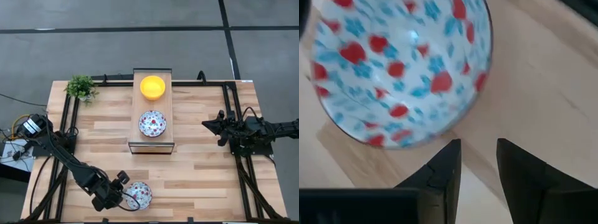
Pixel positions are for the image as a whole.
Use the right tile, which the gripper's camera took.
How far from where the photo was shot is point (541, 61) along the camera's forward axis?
14.9cm

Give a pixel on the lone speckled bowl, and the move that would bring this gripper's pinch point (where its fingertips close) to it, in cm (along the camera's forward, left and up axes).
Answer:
(396, 68), offset (6.4, 6.1, 5.6)

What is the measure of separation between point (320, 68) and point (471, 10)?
107mm

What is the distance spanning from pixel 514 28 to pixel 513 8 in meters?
0.017

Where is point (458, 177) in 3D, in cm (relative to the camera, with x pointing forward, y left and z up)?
(9.0, -0.5, -3.0)

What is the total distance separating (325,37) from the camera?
0.145 metres

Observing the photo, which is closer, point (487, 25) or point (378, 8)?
point (487, 25)

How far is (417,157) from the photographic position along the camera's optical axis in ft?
0.569

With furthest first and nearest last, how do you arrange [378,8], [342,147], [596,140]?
[342,147] → [378,8] → [596,140]

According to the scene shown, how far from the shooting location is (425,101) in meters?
0.161

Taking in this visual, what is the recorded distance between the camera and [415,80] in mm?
169

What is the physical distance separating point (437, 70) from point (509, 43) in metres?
0.061

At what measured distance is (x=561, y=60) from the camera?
0.145 m

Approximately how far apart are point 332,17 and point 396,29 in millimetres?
44

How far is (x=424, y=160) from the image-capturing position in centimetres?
17.2

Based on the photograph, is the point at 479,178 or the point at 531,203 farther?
the point at 479,178

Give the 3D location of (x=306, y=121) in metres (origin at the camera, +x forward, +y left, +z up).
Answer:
(0.212, 0.143, -0.010)

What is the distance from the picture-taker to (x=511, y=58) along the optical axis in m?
0.156
